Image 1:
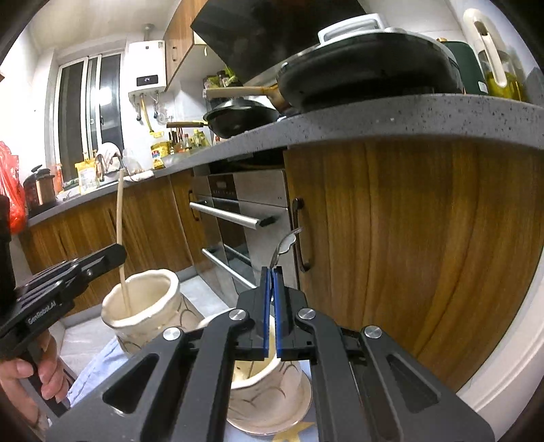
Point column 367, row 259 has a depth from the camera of 0.30 metres.
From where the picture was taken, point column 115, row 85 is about 1.23 metres away.
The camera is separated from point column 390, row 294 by 0.27 metres.
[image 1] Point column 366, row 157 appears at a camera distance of 0.25 metres.
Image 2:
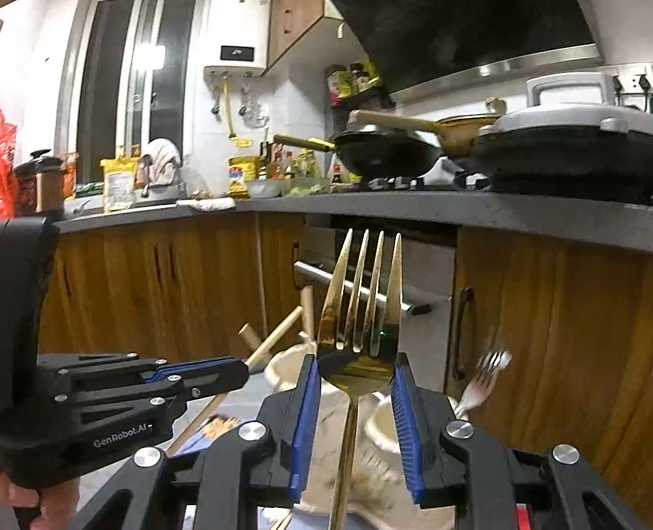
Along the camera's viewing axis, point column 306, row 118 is 1.74 metres out.
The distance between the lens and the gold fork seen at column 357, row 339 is 0.12 metres.
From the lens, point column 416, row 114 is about 1.28 metres away.
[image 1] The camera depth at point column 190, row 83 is 1.36 metres.
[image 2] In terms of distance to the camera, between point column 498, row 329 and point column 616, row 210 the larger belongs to point column 498, row 329.
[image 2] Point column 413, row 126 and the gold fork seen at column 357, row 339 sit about 0.67 metres from each other.
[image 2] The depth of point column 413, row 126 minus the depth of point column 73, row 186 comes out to -0.84 metres.
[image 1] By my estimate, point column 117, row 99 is 1.30 metres from the camera.
